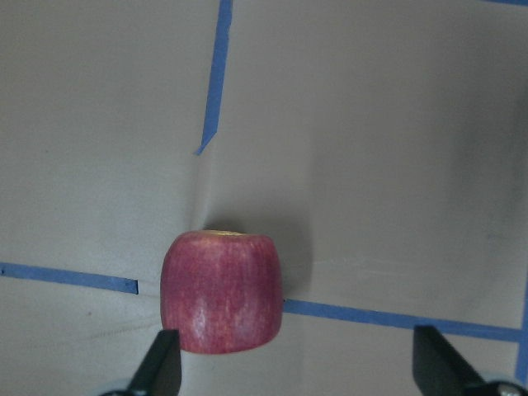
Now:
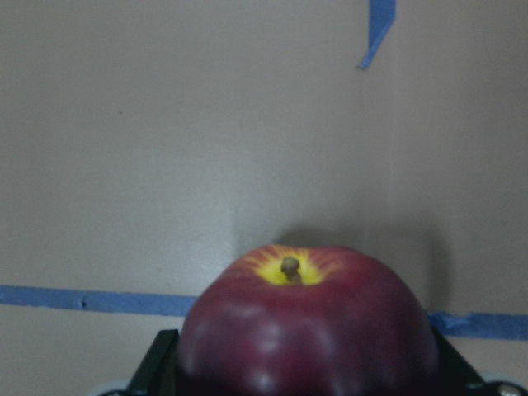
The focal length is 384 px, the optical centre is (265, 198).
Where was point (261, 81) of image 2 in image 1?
[139, 150]
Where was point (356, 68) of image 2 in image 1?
[193, 153]
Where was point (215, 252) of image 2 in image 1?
[98, 246]
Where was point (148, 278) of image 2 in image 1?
[51, 258]
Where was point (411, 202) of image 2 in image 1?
[213, 230]
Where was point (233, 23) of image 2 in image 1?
[127, 113]
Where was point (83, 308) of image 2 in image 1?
[2, 274]
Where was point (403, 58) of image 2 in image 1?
[218, 153]
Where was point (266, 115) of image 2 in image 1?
[140, 170]
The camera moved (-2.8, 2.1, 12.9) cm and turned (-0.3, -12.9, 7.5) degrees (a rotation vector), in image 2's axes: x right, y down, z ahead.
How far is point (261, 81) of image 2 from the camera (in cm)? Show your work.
In image 1: (139, 150)
Lens distortion: small
Corrected for the turn = (139, 150) rotated by (0.3, 12.9, -7.5) degrees = (224, 161)
Parallax in y = 161 − 81 = 80 px
Pixels from centre = 161 − 198 = -37 px
Depth = (focal length × move down − pixels from centre × move ahead) ÷ parallax = (384 × 2.1 − (-37) × 12.9) ÷ 80 = (806.4 − (-477.3)) ÷ 80 = 1283.7 ÷ 80 = 16.0 cm
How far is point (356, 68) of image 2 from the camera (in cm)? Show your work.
In image 1: (193, 153)
Lens distortion: small
Corrected for the turn = (193, 153) rotated by (0.3, 12.9, -7.5) degrees = (275, 156)
Parallax in y = 156 − 68 = 88 px
Pixels from centre = 156 − 198 = -42 px
Depth = (focal length × move down − pixels from centre × move ahead) ÷ parallax = (384 × 2.1 − (-42) × 12.9) ÷ 88 = (806.4 − (-541.8)) ÷ 88 = 1348.2 ÷ 88 = 15.3 cm
